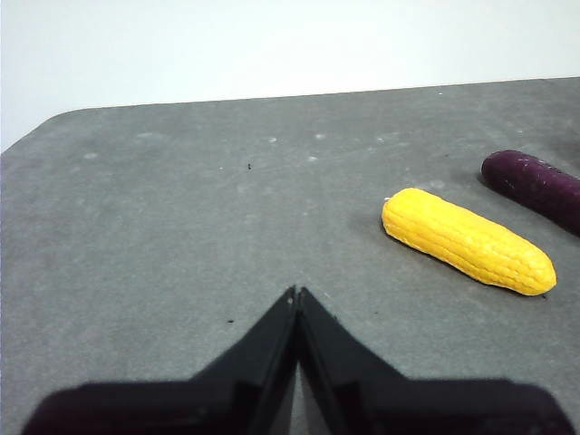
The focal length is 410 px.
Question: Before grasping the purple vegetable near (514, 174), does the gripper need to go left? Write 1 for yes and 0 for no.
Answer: 0

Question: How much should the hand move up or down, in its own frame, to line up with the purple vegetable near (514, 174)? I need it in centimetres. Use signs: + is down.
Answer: +2.5

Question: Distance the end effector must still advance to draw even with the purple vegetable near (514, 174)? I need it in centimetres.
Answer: 26.1

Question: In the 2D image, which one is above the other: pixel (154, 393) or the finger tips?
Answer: the finger tips

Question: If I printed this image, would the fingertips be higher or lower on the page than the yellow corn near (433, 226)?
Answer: lower

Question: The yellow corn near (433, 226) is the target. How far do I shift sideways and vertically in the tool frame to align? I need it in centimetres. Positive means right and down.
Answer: +10.4, +4.4

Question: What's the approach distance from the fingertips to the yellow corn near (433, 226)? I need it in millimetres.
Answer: 178

